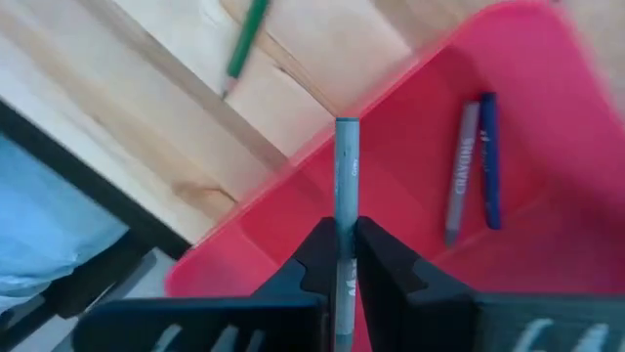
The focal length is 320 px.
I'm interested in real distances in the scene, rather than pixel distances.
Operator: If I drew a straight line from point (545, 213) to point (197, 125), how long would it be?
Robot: 21.0 cm
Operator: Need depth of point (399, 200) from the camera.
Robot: 19.2 cm
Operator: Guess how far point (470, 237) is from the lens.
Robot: 19.8 cm
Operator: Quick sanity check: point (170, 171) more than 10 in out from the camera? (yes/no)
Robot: no
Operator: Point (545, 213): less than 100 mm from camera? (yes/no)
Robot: no
